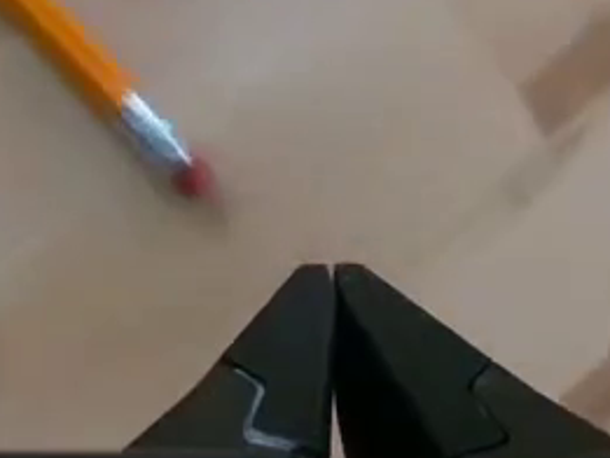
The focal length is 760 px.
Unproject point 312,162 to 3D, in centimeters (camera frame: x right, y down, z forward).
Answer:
(0.1, -1.2, 14.0)

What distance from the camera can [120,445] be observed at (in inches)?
5.26

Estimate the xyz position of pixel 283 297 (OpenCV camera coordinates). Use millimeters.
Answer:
(-3, 8, 92)

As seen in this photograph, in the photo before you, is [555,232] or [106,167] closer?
[106,167]

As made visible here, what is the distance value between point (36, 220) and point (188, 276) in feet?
0.091

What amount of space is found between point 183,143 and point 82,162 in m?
0.017

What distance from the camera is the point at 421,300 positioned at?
0.148m

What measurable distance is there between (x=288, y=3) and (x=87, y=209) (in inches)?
2.02

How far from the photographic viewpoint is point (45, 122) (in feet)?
0.412

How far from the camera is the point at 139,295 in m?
0.132

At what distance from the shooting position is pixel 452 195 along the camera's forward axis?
0.148m

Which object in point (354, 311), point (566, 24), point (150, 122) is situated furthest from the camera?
point (566, 24)

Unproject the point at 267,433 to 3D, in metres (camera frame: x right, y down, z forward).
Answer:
(-0.003, 0.016, 0.062)

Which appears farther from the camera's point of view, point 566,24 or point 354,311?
point 566,24

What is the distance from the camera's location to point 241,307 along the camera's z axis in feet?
0.453

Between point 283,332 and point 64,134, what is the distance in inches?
2.56

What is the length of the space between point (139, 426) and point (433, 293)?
0.060m

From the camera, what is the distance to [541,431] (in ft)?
0.209

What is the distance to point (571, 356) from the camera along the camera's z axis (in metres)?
0.159

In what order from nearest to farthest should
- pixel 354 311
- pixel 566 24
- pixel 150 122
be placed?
pixel 354 311
pixel 150 122
pixel 566 24

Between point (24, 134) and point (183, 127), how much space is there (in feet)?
0.088

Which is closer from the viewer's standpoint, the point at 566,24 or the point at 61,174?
the point at 61,174

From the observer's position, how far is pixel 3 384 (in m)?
0.127
